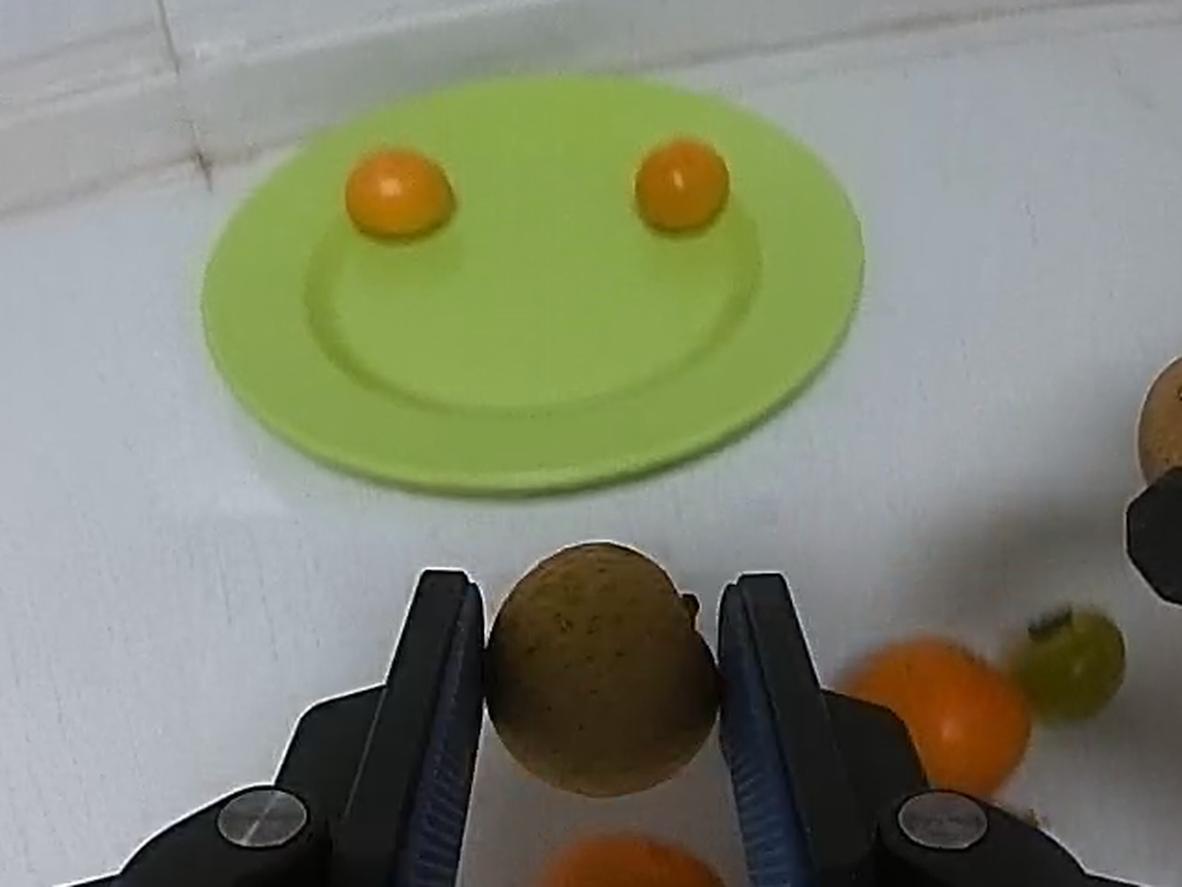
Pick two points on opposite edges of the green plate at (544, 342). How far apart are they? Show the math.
Actual size ≈ 21.3 cm
Edges: (203, 285), (858, 285)
Apparent size = 858 − 203 = 655 px
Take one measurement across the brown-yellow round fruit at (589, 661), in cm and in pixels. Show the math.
Actual size ≈ 2.7 cm
Edges: (546, 559), (643, 788)
Apparent size = √((643 − 546)² + (788 − 559)²) = 249 px
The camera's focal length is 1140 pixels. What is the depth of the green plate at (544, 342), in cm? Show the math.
Depth = focal length × actual size ÷ apparent size = 1140 × 21.3 ÷ 655 = 37.1 cm
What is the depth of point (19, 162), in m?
0.435
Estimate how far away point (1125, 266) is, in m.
0.378
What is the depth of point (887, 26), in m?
0.522
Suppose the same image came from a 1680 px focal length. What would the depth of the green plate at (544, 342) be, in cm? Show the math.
Depth = focal length × actual size ÷ apparent size = 1680 × 21.3 ÷ 655 = 54.6 cm
